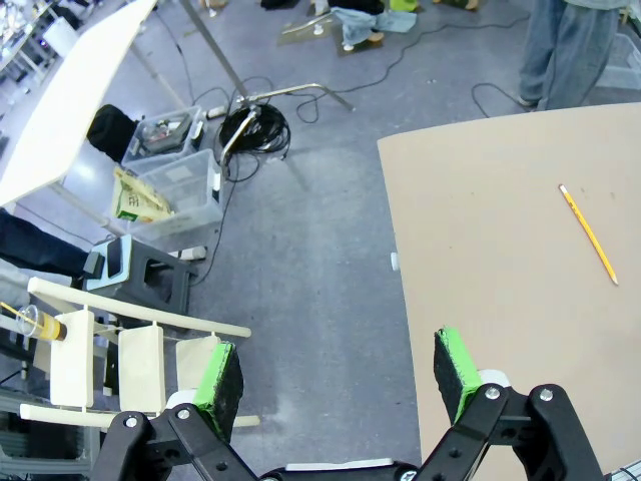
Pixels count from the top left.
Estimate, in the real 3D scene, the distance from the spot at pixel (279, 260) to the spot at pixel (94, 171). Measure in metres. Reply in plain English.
Straight-line distance, the spot at pixel (279, 260) to the spot at pixel (94, 171): 1.73 meters.
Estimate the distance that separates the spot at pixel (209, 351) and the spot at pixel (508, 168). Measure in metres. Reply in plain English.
Straight-line distance, the spot at pixel (209, 351) to the spot at pixel (508, 168): 1.20 meters.
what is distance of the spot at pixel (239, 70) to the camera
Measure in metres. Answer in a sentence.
The picture puts the spot at pixel (239, 70) at a depth of 2.22 meters.
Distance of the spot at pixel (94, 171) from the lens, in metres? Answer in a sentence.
The camera sees the spot at pixel (94, 171) at a depth of 2.27 meters.
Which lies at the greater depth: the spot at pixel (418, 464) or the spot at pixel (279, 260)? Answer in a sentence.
Between the spot at pixel (418, 464) and the spot at pixel (279, 260), the more distant from the lens is the spot at pixel (279, 260).
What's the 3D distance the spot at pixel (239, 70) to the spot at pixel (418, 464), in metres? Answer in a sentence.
The 3D distance between the spot at pixel (239, 70) and the spot at pixel (418, 464) comes to 2.43 meters.
